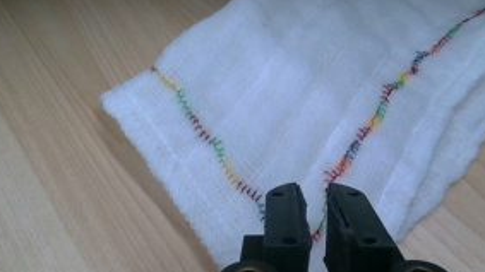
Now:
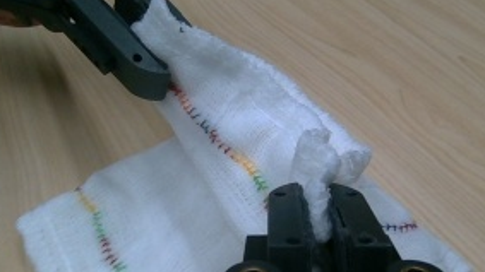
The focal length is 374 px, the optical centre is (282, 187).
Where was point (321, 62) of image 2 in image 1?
out of view
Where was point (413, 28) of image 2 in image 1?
out of view
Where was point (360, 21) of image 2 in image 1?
out of view
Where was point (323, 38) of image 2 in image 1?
out of view
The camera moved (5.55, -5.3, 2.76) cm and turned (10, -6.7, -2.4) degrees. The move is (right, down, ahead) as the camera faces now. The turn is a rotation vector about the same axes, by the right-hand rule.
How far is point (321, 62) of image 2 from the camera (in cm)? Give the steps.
Match in image 1: out of view, so can't triangulate
Depth ≈ 25.6 cm
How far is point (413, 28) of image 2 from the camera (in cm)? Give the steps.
Match in image 1: out of view, so can't triangulate
Depth ≈ 28.4 cm
